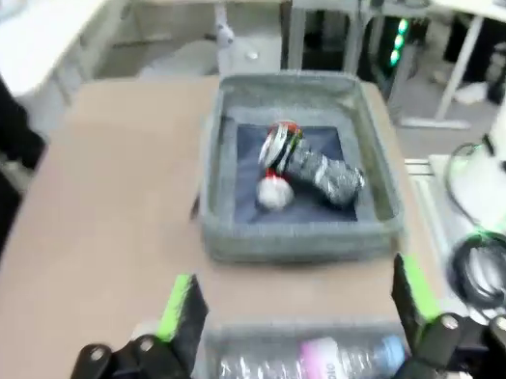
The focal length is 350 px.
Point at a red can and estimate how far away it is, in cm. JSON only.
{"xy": [273, 194], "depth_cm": 42.3}
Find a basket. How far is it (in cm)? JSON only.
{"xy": [300, 240], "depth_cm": 35.1}
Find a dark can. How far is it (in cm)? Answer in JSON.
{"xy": [328, 175], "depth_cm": 43.9}
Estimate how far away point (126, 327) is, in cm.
34.4
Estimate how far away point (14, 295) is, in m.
0.34
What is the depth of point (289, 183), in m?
0.47
